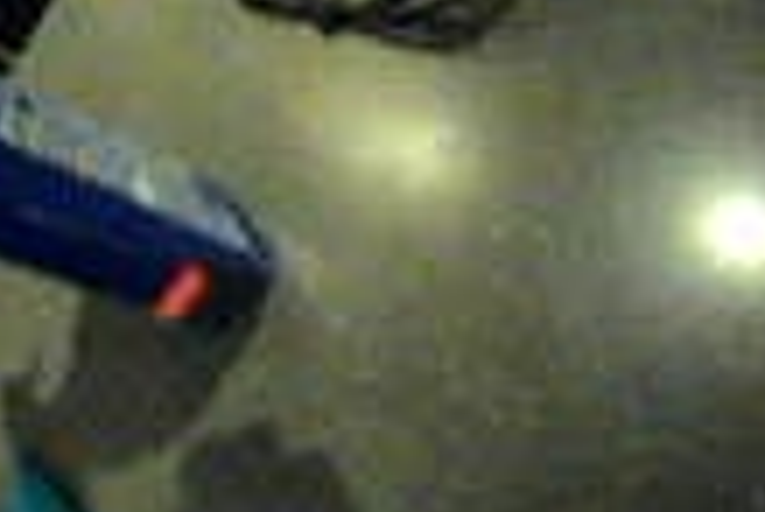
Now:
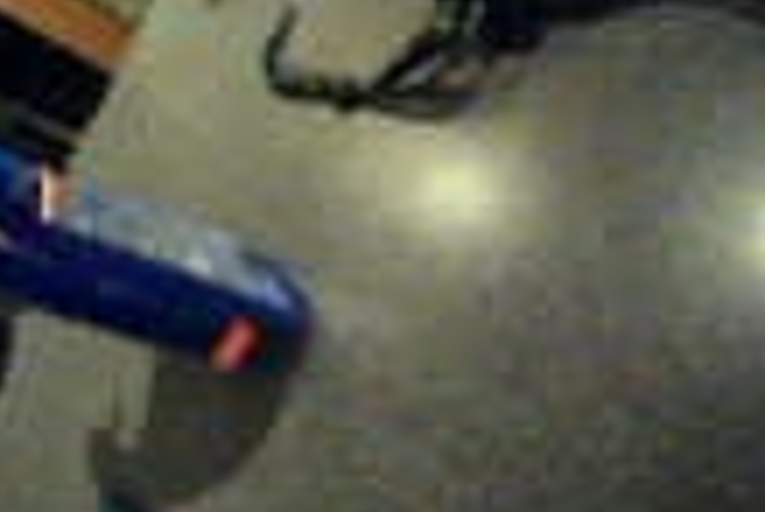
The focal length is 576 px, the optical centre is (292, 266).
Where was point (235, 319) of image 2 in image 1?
[185, 262]
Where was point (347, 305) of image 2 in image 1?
[317, 255]
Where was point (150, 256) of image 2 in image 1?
[83, 174]
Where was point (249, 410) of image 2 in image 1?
[196, 368]
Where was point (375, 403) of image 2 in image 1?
[341, 369]
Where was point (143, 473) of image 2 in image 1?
[68, 430]
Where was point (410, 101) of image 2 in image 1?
[409, 30]
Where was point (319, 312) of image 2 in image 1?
[284, 261]
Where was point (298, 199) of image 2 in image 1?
[262, 127]
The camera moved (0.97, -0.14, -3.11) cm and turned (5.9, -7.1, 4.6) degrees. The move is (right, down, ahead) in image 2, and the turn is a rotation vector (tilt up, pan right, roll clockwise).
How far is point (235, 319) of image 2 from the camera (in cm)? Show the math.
Match in image 1: (185, 262)
Lens distortion: small
Without the rotation = (185, 262) rotated by (-5.9, 7.1, -4.6) degrees = (260, 327)
Shift in x = 260 - 235 = 25 px
Pixels from centre = 260 - 292 = -32 px
Depth = (focal length · move right - pixels from centre · move ahead) / shift = (576 · 0.97 - (-32) · (-3.11)) / 25 = (558.72 - 99.52) / 25 = 459.2 / 25 = 18.4 cm
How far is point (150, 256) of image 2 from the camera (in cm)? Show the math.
Match in image 1: (83, 174)
Lens distortion: too large to triangulate
Depth by eye ≈ 16.8 cm
